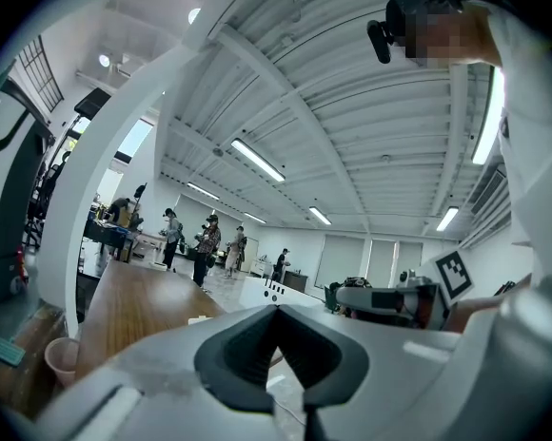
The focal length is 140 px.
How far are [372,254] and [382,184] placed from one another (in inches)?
101.73

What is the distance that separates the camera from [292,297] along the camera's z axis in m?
2.13

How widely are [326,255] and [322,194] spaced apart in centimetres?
222.6

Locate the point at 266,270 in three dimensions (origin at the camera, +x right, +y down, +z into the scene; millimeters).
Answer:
(-326, 1650, 4558)

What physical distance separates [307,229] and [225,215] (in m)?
2.87

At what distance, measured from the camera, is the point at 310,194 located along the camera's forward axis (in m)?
3.59

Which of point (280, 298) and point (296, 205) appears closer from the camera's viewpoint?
point (280, 298)

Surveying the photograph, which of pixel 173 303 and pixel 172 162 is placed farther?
pixel 172 162

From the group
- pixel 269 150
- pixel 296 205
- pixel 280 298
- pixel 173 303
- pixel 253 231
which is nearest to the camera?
pixel 173 303

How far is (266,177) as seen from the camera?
338.4 centimetres

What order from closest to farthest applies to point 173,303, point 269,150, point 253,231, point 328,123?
point 173,303 → point 328,123 → point 269,150 → point 253,231

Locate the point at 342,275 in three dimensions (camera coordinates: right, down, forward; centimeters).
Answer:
(212.9, 172.9, 419.6)

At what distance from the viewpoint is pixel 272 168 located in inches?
97.62

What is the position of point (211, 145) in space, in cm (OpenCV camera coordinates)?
(-124.3, -148.3, 252.7)

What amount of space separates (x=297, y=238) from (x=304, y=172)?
2621 mm

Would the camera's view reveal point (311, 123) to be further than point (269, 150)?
No

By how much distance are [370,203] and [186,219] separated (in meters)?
5.67

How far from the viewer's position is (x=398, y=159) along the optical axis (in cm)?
175.9

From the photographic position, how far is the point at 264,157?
272.8 centimetres

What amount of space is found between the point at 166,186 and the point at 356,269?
7.08m

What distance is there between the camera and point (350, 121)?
1.57 metres

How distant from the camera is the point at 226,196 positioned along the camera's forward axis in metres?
4.68

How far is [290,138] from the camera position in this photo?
7.054ft
